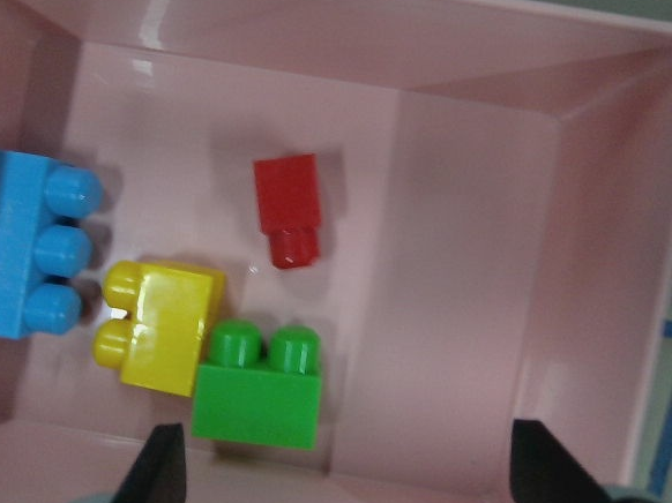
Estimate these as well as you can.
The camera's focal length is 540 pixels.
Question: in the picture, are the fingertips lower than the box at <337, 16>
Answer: yes

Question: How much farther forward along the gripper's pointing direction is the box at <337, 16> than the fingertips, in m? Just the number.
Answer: 0.075

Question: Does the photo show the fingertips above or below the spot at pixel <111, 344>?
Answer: below

